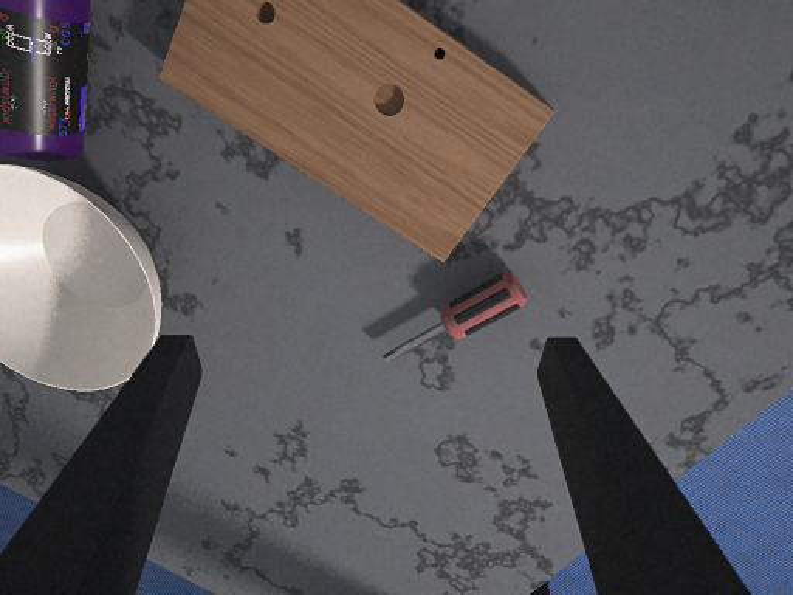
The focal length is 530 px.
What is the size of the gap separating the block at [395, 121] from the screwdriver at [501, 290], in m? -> 0.028
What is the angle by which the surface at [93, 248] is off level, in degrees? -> 0
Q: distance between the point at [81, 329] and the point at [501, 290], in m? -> 0.296
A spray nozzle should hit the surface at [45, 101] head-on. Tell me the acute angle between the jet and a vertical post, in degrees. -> 56
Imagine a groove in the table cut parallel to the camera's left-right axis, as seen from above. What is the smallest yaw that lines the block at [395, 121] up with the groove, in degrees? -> 32
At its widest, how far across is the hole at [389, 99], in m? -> 0.016
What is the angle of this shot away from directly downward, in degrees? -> 28
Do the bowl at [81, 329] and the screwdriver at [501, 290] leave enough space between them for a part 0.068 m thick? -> Yes
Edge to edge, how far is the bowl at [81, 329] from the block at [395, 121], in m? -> 0.075
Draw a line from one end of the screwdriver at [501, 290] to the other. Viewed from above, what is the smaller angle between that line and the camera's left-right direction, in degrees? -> 36
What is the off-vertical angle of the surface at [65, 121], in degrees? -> 12
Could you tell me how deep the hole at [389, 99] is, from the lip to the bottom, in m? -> 0.005
